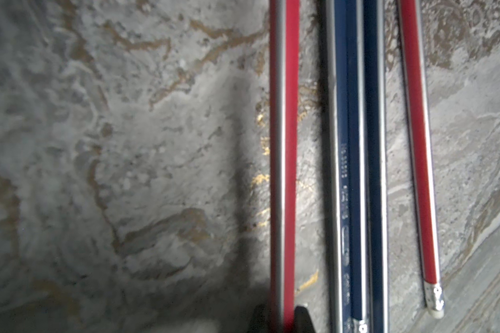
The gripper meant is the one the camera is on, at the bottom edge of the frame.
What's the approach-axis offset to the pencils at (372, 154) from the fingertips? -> 2.9 cm
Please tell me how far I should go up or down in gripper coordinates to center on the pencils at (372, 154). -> 4.9 cm up
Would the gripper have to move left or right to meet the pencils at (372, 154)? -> right
